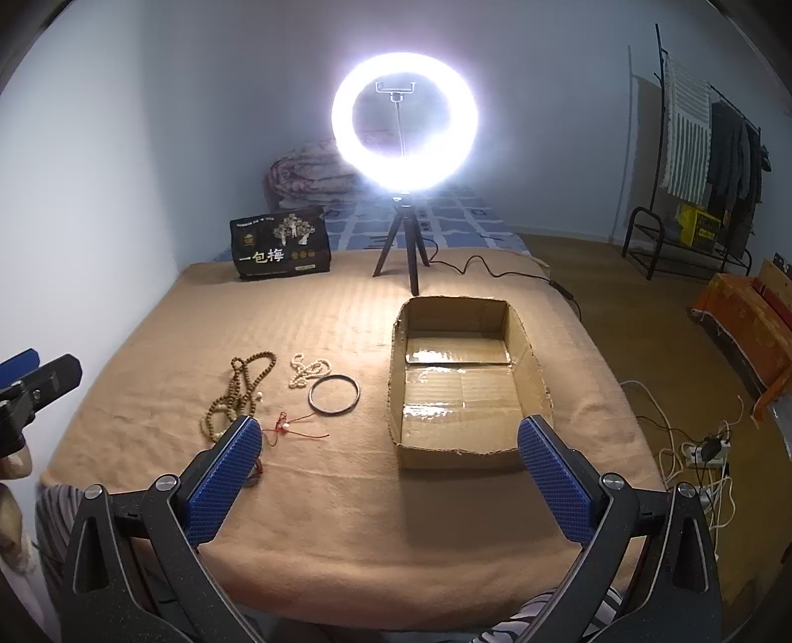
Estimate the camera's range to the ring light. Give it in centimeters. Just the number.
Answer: 47.5
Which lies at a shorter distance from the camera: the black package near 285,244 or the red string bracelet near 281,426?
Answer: red string bracelet
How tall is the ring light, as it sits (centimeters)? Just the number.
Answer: 43.4
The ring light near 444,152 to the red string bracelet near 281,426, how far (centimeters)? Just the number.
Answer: 51.4
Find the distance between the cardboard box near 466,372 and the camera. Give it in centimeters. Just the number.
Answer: 41.5
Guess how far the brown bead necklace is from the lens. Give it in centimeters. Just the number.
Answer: 38.9
